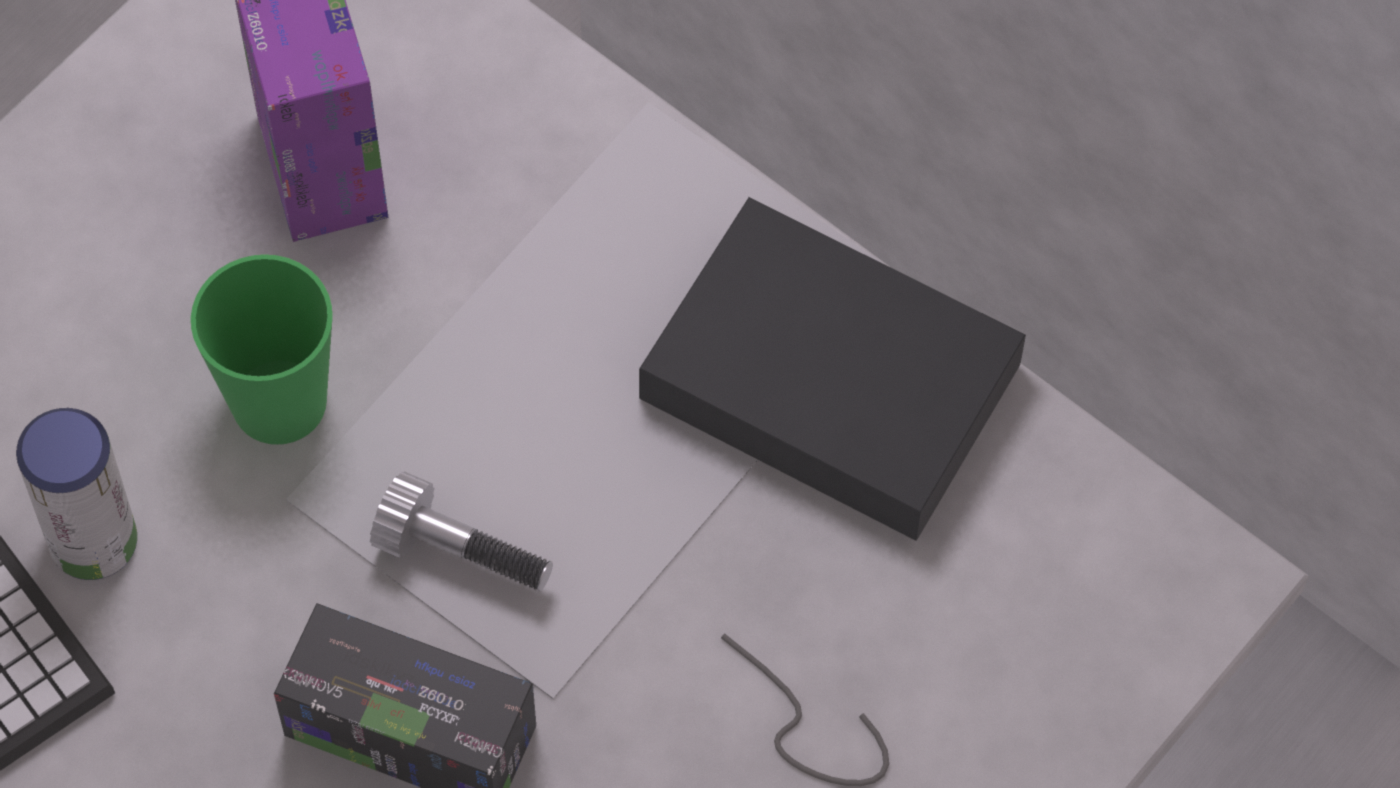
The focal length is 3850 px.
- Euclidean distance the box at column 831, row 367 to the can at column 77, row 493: 0.45 m
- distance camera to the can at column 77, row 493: 2.17 m
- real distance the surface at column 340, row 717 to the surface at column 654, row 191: 0.42 m
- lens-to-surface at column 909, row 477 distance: 2.27 m
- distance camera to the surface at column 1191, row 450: 2.94 m
